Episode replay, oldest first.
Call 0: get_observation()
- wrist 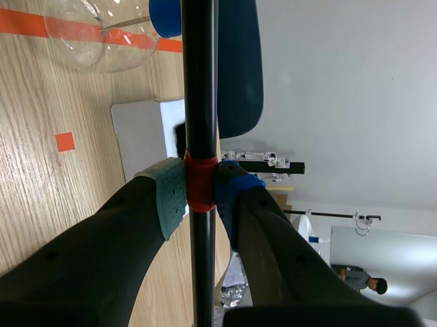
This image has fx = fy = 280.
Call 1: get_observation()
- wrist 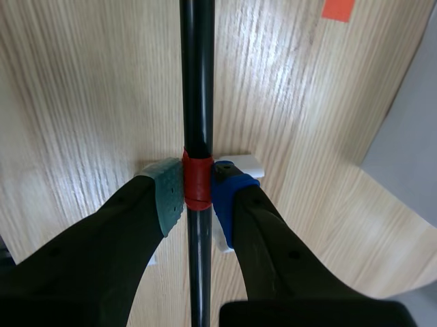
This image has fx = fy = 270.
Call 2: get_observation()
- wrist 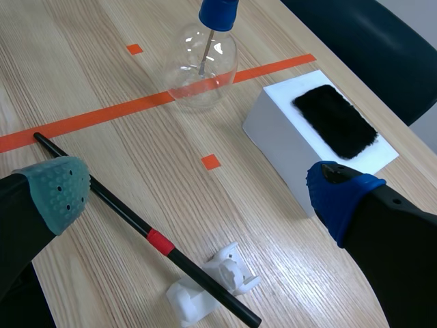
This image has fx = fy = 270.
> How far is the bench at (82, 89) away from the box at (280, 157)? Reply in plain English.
Best guess: 0.27 m.
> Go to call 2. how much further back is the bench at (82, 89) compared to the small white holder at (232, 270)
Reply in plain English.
Looks like 0.12 m.
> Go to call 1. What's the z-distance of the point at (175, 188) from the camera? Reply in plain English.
Maybe 0.11 m.
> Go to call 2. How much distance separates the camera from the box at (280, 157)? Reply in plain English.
Its depth is about 0.34 m.
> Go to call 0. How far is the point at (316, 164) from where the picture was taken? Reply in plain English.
Estimated at 2.17 m.
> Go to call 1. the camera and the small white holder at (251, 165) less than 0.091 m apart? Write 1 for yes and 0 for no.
0
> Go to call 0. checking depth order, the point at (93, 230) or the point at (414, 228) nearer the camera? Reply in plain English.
The point at (93, 230) is closer to the camera.
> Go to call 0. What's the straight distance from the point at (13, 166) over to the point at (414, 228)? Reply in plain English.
Roughly 2.78 m.
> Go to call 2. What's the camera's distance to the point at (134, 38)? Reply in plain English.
Close to 0.41 m.
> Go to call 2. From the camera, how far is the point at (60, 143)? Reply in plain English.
Estimated at 0.30 m.
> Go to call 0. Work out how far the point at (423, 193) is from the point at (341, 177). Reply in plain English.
About 0.61 m, straight-line.
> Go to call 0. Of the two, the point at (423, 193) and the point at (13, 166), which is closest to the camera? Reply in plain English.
Pretty sure it's the point at (13, 166).
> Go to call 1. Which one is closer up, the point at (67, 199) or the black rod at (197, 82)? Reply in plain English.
Looks like the black rod at (197, 82).
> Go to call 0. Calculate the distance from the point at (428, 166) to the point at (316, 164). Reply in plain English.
~0.76 m
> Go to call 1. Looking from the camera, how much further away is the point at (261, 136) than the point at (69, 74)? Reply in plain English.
The gap is 0.06 m.
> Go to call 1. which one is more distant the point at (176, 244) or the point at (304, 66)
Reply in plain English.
The farther one is the point at (176, 244).
